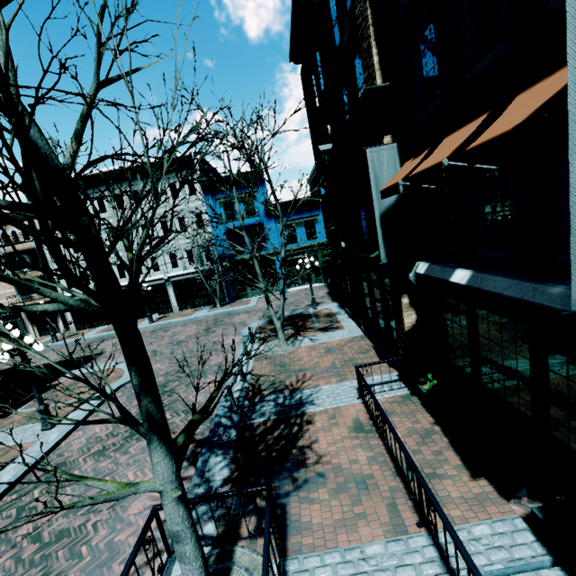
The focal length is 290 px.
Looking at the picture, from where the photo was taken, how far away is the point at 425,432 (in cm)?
676

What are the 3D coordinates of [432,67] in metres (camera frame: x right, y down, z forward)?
(2.93, -4.48, 5.84)

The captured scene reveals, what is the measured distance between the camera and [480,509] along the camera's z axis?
4852mm

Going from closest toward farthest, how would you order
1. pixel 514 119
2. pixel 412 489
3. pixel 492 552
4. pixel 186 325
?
pixel 514 119 < pixel 492 552 < pixel 412 489 < pixel 186 325

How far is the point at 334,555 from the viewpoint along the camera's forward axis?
4.57m

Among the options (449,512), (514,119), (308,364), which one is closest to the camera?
(514,119)

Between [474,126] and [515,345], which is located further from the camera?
[515,345]

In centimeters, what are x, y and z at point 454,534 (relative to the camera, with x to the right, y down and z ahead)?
(209, 308, 360)

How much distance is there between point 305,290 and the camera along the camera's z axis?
26.6m

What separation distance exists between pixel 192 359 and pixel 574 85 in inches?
602

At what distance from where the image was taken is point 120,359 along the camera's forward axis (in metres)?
17.0

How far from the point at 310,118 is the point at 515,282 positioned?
15568 mm

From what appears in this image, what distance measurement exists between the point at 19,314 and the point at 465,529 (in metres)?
37.8

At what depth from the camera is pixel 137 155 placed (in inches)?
85.2

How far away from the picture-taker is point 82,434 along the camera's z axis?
978 cm

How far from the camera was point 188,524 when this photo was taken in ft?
12.4

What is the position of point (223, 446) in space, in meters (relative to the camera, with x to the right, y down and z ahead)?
(-1.69, 4.18, 7.58)

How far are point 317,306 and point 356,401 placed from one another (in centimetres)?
1100

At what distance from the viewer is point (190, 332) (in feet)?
65.3

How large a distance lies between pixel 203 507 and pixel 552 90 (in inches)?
330

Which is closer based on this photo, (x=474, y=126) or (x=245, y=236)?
(x=474, y=126)

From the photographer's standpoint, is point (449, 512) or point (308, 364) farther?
point (308, 364)

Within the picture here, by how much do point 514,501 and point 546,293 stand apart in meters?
3.83
